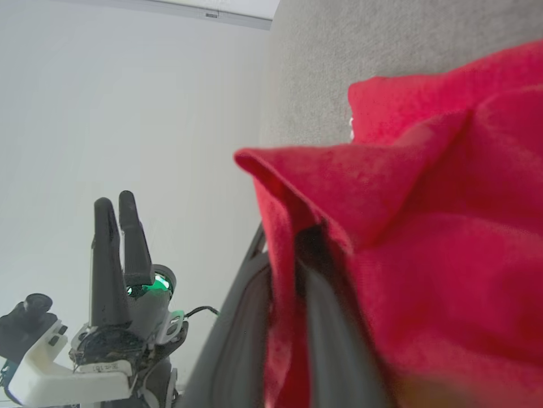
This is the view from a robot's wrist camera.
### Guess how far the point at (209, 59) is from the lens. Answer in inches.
28.3 in

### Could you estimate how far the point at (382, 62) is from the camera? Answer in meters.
0.165 m

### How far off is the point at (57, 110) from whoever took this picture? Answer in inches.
25.8 in

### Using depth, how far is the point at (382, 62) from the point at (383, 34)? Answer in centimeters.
1.7 cm

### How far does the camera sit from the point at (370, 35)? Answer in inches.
7.0 in

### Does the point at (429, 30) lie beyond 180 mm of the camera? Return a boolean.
false

